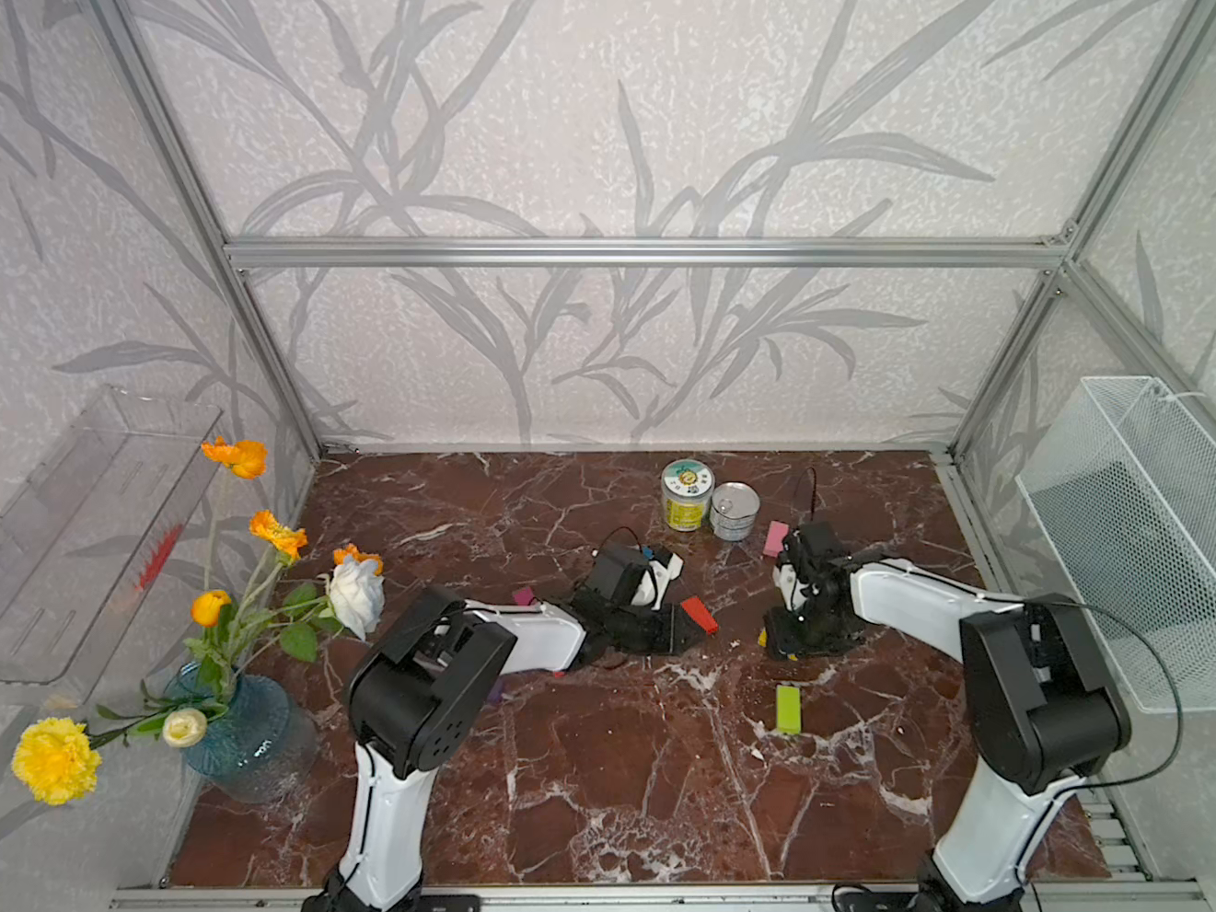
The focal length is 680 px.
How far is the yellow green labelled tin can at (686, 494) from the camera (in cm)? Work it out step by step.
True size: about 12.6 cm
Opposite edges: (686, 456), (686, 533)
Size in the image = 533 - 456 = 77 px
Depth = focal length * true size / size in the image = 680 * 12.6 / 77 = 111.3 cm
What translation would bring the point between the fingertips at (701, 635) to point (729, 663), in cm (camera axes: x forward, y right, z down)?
2.0, 4.2, 4.4
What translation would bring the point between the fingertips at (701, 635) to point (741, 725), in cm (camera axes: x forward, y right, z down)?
-3.9, 4.8, 11.4
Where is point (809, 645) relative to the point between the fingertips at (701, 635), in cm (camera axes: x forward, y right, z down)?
-7.9, 12.7, -0.2
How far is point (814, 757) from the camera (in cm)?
88.0
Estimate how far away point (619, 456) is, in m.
1.23
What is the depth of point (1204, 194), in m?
0.77
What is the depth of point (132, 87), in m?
0.78
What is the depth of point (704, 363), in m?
1.14
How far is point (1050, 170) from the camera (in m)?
0.90
